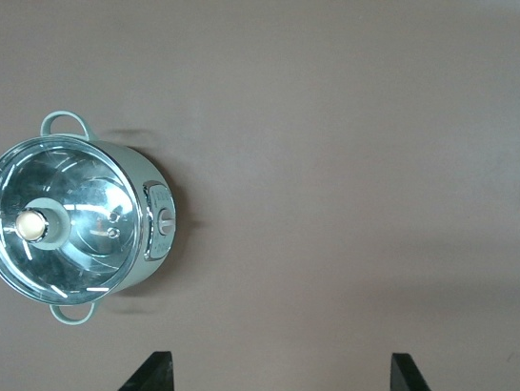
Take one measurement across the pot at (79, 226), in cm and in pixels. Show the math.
Actual size ≈ 26.3 cm
Edge pixels: (22, 293), (126, 146)
Size in the image = √((126 − 22)² + (293 − 146)²) = 180 px
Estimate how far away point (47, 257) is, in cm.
56.1
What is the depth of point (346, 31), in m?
0.60
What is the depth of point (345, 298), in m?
0.65
